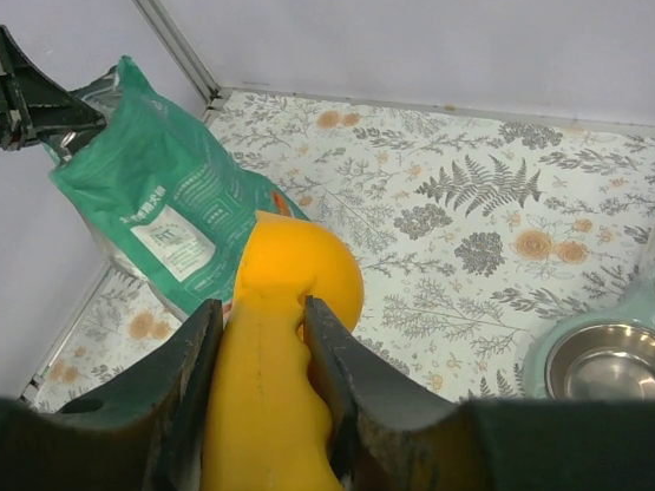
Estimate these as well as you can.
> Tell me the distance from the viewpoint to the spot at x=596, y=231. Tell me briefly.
Close to 0.629 m.
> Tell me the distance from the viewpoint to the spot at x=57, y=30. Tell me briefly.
Close to 0.742 m.
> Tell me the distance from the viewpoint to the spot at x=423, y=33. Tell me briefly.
Close to 0.701 m.
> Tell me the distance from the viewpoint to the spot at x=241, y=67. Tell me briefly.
Close to 0.943 m.
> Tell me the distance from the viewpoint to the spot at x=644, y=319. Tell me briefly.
Close to 0.517 m.
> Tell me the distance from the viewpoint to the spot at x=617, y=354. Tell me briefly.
Close to 0.532 m.
